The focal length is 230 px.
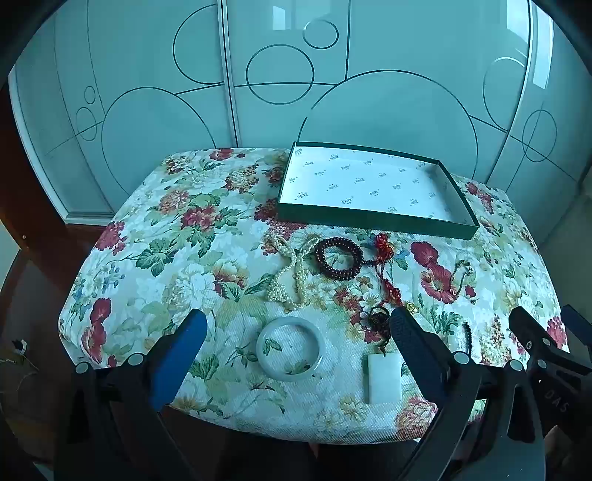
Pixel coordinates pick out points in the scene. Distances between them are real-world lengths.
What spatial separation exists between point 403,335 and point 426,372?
26 millimetres

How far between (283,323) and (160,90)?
62.2cm

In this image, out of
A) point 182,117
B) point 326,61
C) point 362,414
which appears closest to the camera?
point 362,414

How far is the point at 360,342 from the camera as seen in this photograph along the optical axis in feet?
0.720

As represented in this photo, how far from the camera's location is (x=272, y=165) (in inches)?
17.22

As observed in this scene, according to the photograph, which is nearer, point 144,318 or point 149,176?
point 144,318

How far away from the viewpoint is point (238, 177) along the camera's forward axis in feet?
1.346

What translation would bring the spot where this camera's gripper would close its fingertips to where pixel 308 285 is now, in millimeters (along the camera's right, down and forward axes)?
(12, 10, 135)

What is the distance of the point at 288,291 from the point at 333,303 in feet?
0.177

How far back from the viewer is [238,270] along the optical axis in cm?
27.8

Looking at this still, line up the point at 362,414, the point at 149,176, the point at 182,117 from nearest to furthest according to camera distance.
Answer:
the point at 362,414, the point at 149,176, the point at 182,117

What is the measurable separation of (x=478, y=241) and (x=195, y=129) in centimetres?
69.5

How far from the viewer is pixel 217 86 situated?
0.410 meters

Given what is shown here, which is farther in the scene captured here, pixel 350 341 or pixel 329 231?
pixel 329 231

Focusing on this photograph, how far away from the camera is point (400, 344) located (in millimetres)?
95

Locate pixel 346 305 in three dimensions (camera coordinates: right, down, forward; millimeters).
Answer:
(55, 65, 247)

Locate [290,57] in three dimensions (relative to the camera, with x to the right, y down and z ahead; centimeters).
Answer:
(-1.8, -39.6, 35.0)

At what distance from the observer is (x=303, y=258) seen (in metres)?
0.290

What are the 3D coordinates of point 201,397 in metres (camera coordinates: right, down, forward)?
(-0.099, 0.151, 0.177)

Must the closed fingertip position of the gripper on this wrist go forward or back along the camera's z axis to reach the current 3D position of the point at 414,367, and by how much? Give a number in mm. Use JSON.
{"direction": "back", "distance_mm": 52}

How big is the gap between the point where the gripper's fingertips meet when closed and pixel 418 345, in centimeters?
7.2

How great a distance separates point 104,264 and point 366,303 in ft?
1.348

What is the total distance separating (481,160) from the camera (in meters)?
0.437

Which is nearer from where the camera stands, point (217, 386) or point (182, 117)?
point (217, 386)

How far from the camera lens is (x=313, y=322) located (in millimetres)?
236

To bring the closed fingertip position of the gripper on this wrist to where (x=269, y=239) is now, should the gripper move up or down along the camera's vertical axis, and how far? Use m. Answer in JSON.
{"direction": "up", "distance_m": 0.046}

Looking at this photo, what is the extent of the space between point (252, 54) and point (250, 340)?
0.528 m
